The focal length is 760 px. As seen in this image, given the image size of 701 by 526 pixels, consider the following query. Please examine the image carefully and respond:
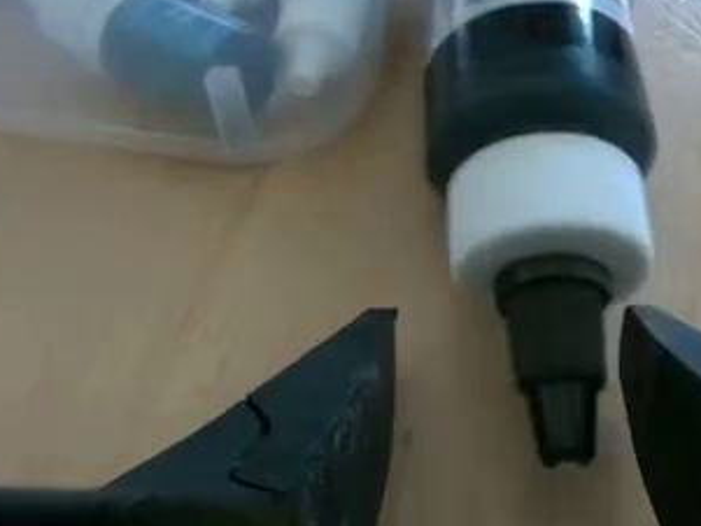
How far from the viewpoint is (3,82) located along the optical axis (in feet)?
0.472

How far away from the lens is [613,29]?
0.109 metres

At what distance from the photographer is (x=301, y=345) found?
120 mm

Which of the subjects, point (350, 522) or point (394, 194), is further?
point (394, 194)

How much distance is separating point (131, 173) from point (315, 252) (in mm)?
39

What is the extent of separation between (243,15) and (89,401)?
0.066 meters

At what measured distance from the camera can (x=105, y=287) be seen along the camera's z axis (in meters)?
0.128

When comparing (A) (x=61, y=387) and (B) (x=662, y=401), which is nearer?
(B) (x=662, y=401)

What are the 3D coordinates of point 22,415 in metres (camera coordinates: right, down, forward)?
(-0.048, 0.022, 0.117)

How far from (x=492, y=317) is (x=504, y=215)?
2.9 cm

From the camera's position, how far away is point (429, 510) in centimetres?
10.6

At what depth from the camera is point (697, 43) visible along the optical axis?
155 millimetres

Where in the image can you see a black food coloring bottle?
(527, 43)

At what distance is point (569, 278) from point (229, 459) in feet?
0.163

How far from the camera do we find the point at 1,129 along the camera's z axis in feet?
0.485

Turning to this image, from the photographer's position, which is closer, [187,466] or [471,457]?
[187,466]

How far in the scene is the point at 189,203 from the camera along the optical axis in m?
0.137

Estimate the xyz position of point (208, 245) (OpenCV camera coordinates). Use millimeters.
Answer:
(-24, -3, 132)
